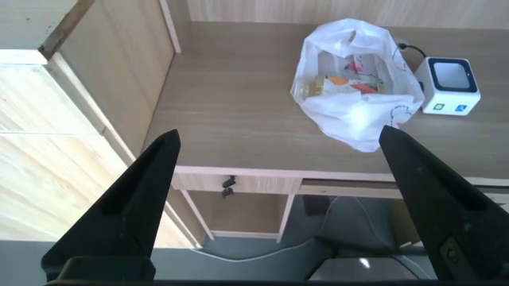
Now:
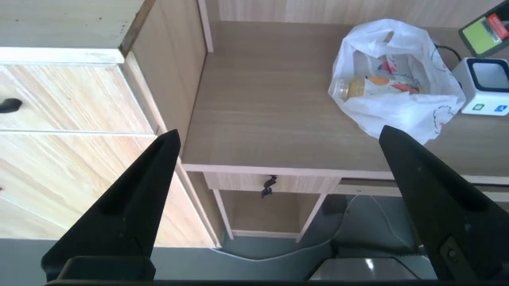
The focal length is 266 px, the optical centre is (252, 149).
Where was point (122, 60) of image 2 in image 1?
[44, 61]
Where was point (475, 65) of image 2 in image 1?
[436, 65]
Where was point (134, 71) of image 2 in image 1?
[67, 72]
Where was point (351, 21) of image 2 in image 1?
[321, 21]
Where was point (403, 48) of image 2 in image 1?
[366, 47]
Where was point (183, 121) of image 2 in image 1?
[142, 121]
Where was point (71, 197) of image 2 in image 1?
[34, 198]
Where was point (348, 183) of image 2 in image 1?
[310, 184]
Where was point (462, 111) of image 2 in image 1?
[423, 111]
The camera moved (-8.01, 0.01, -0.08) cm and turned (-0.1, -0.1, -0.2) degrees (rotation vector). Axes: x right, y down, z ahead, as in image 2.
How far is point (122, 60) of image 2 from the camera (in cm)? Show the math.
In image 1: (44, 61)
Lens distortion: small
With the camera's turn undone = (44, 61) rotated by (0.1, 0.1, 0.2) degrees = (45, 60)
Shift in x = 45 - 122 = -77 px
Pixels from centre = 45 - 252 = -207 px
Depth = (focal length * move right - pixels from centre * move ahead) / shift = (266 * (-8.01) - (-207) * (-0.08)) / (-77) = (-2130.66 - 16.56) / (-77) = -2147.22 / (-77) = 27.9 cm
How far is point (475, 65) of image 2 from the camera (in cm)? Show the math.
In image 1: (436, 65)
Lens distortion: small
With the camera's turn undone = (436, 65) rotated by (0.1, 0.1, 0.2) degrees = (437, 65)
Shift in x = 437 - 475 = -38 px
Pixels from centre = 437 - 252 = 185 px
Depth = (focal length * move right - pixels from centre * move ahead) / shift = (266 * (-8.01) - 185 * (-0.08)) / (-38) = (-2130.66 - (-14.8)) / (-38) = -2115.86 / (-38) = 55.7 cm
